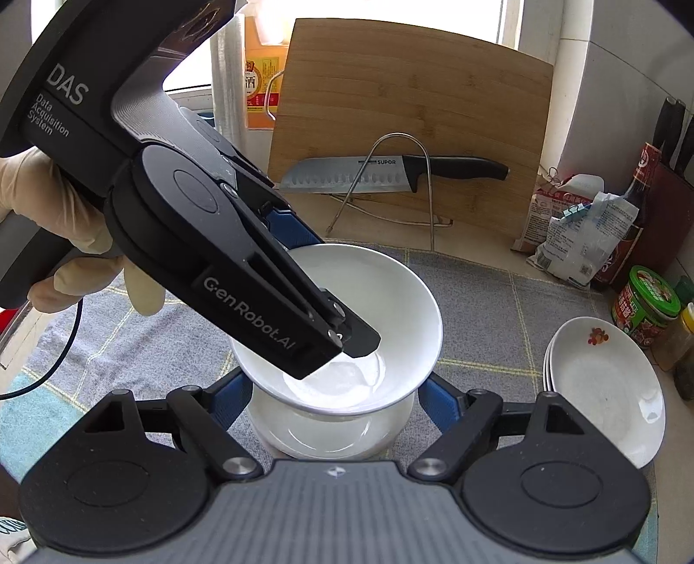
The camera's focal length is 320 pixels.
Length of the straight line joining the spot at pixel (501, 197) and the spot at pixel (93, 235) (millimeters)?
409
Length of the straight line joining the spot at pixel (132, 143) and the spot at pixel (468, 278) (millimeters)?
390
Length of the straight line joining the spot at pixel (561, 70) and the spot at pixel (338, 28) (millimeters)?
367
